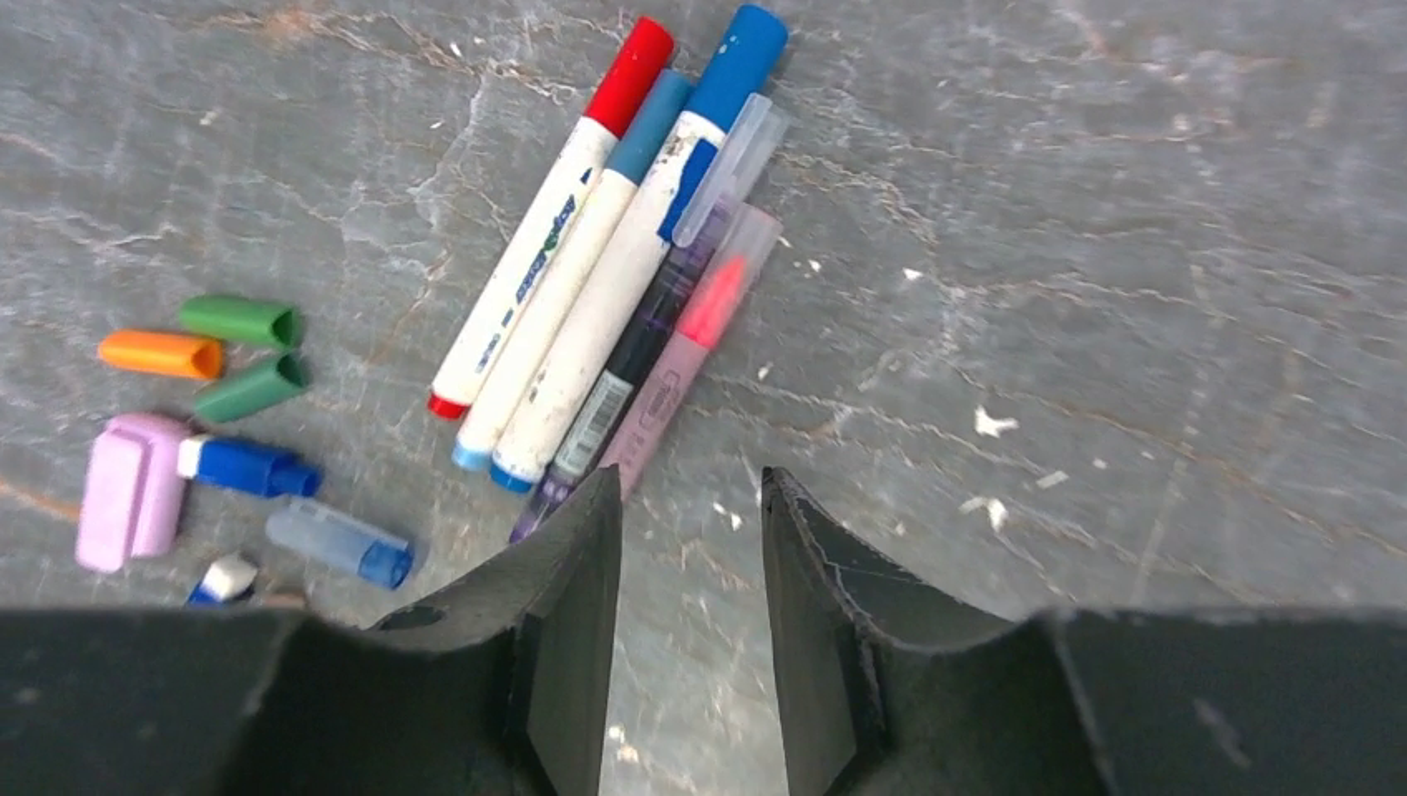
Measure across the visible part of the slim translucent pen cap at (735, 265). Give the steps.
Actual size ~ 3.9 cm
Opposite edges: (694, 340), (765, 212)
Size in the image = sqrt((765 - 694)**2 + (340 - 212)**2) = 146 px
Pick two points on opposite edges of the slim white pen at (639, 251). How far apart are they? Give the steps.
Actual size ~ 1.4 cm
Opposite edges: (612, 236), (660, 263)
Size in the image = sqrt((660 - 612)**2 + (263 - 236)**2) = 55 px
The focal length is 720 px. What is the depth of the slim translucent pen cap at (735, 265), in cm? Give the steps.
Depth = focal length * actual size / size in the image = 720 * 3.9 / 146 = 19.2 cm
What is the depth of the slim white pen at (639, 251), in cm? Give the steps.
Depth = focal length * actual size / size in the image = 720 * 1.4 / 55 = 18.3 cm
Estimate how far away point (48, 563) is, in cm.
22.9
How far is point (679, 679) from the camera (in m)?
0.210
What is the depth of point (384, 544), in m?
0.209
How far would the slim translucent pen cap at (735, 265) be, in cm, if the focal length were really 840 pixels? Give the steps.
Depth = focal length * actual size / size in the image = 840 * 3.9 / 146 = 22.4 cm
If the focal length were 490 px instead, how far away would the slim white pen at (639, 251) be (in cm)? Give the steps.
Depth = focal length * actual size / size in the image = 490 * 1.4 / 55 = 12.5 cm
